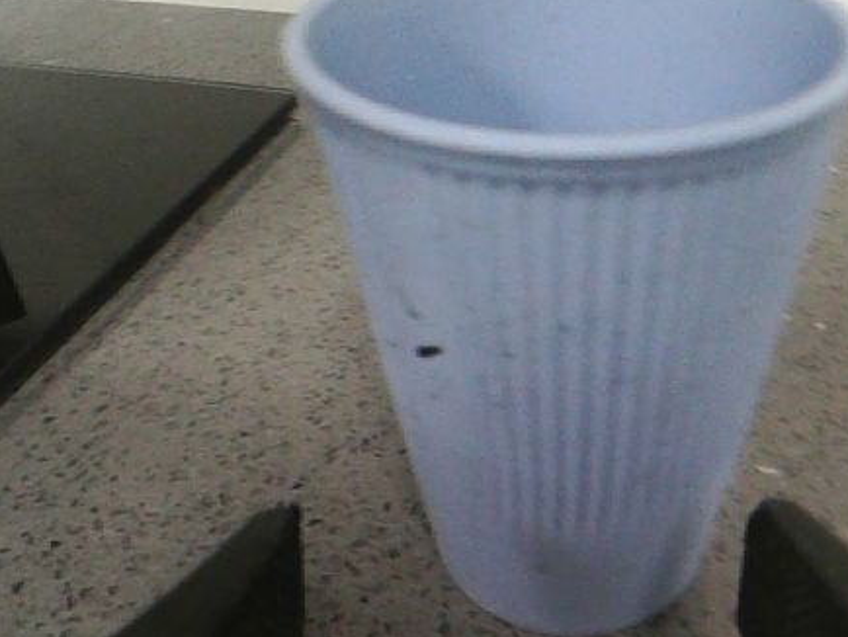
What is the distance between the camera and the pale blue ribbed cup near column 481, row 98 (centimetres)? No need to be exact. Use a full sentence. The range from the camera to the pale blue ribbed cup is 18 cm.
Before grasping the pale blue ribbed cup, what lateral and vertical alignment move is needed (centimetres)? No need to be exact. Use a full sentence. The lateral and vertical move bringing the gripper in line with the pale blue ribbed cup is 1 cm to the left and 5 cm up.
